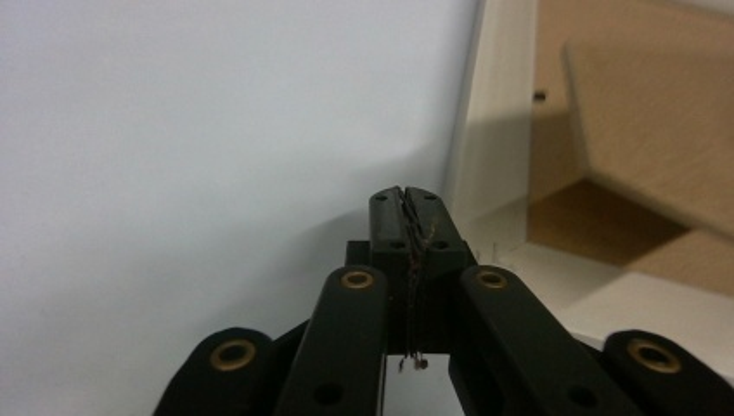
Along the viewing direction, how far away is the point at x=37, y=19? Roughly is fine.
17 cm.
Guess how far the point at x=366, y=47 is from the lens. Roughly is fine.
18 cm.
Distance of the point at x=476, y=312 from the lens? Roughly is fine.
7 cm.
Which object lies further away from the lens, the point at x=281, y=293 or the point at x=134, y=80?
The point at x=134, y=80.
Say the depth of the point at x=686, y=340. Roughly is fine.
13 cm.
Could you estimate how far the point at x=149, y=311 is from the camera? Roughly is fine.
12 cm.
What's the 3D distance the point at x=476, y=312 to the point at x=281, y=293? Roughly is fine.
8 cm.
